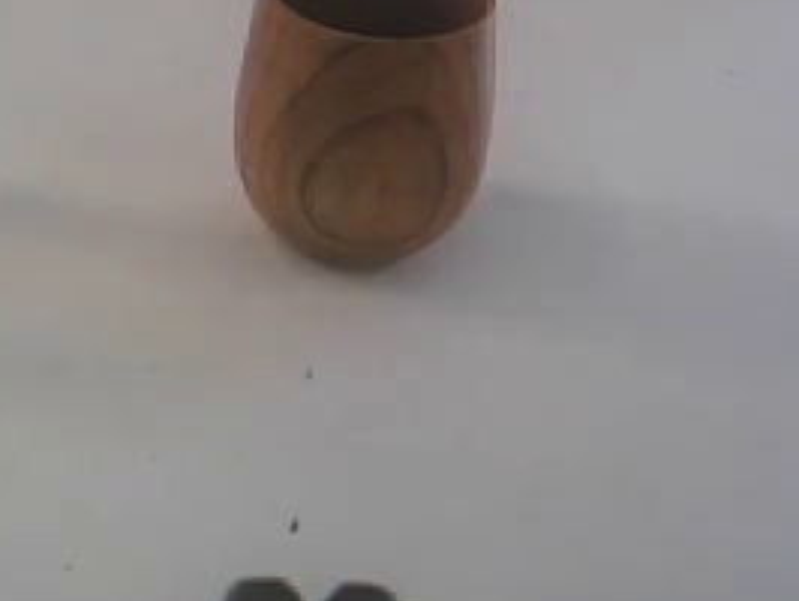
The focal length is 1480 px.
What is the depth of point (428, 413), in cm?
38.6
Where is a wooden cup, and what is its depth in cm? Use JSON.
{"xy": [361, 97], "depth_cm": 38.8}
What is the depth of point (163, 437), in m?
0.372
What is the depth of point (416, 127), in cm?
39.6
